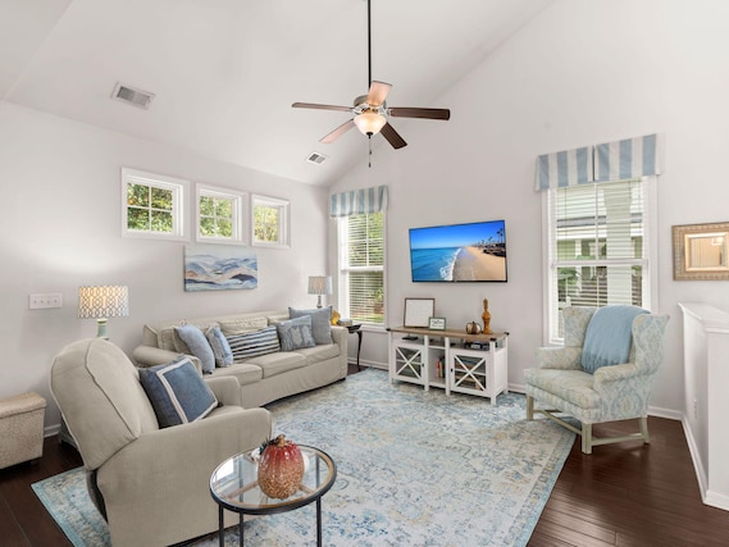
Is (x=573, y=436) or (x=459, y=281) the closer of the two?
(x=573, y=436)

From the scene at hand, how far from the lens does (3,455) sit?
266 cm

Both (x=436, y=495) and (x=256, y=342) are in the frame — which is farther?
(x=256, y=342)

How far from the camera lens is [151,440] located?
179 centimetres

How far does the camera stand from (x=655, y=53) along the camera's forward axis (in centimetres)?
366

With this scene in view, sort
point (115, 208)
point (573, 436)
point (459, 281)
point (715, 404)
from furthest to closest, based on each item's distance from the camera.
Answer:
point (459, 281), point (115, 208), point (573, 436), point (715, 404)

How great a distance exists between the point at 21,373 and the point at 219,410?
194cm

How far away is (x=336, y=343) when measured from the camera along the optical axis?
4.82 meters

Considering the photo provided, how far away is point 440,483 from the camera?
251 centimetres

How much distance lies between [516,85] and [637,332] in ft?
9.49

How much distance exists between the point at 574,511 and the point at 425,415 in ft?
5.15

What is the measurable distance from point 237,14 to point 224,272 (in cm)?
261

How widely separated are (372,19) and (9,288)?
12.5 feet

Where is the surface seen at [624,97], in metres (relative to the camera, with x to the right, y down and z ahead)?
(2.45, -1.65, 3.80)

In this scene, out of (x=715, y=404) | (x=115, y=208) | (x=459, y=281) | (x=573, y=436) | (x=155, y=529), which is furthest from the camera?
(x=459, y=281)

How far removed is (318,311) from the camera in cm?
492

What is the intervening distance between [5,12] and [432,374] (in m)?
4.45

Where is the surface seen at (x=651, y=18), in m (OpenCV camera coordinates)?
(2.60, -2.31, 3.66)

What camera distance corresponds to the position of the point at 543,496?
2.37m

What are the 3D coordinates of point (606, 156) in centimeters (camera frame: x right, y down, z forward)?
(231, -111, 385)

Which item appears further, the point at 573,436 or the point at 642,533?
the point at 573,436

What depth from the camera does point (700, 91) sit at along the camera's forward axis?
11.4 ft

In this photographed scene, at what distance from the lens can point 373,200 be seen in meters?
5.58
